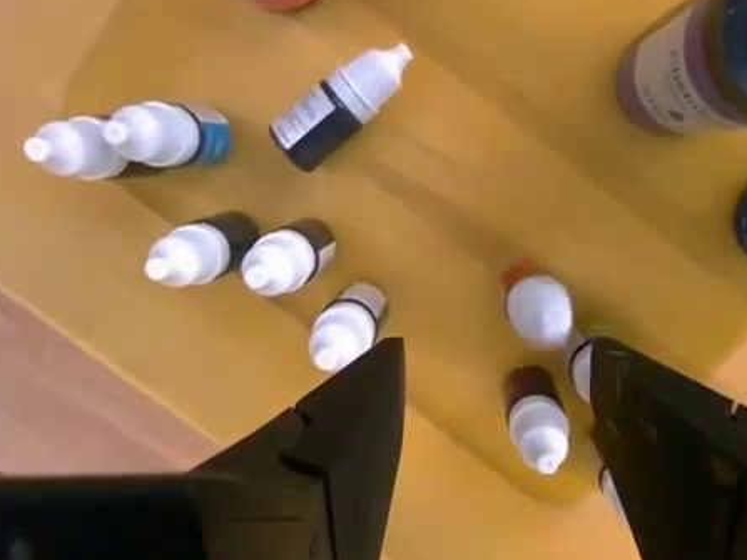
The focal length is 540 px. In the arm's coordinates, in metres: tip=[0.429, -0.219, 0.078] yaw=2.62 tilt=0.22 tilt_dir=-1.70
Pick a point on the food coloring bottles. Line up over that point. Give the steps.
Food coloring bottles: pixel (340, 106)
Where the gripper would land: (498, 283)
Error right in the image ≈ -0.048 m
Error up in the image ≈ 0.057 m
Image right, in the arm's axes = (cos(yaw), sin(yaw)) = (cos(2.62), sin(2.62)) = (-0.867, 0.498)
Image up, in the arm's axes = (-sin(yaw), cos(yaw)) = (-0.498, -0.867)
Move = error right × image right + error up × image up = -0.048 × (-0.867, 0.498) + 0.057 × (-0.498, -0.867) = (0.013, -0.073) m
New position = tip + move = (0.429, -0.219) + (0.013, -0.073) = (0.442, -0.292) m
Distance to move = √(0.013² + (-0.073)²) = 0.074 m
Lined up to begin with (within 0.02 m)? 0.074 ≥ 0.02, so no
